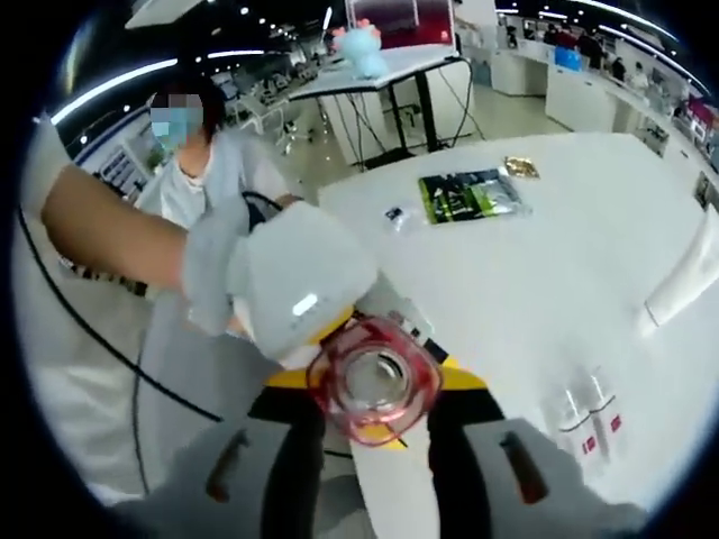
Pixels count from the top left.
Of the green-and-black flat packet at pixel x=473, y=193 and the white tabletop at pixel x=562, y=293, the one nearer the lens is the white tabletop.
Looking at the spot at x=447, y=194 and the spot at x=390, y=172, the one further back is the spot at x=390, y=172.
From the lens, the spot at x=334, y=143 is about 2253 mm away.
Out of the spot at x=515, y=348 and the spot at x=437, y=94, closest to the camera is the spot at x=515, y=348.
The camera sees the spot at x=434, y=84 at a depth of 1374 mm.
Measured from the camera, the spot at x=306, y=166 is 2082 mm away.
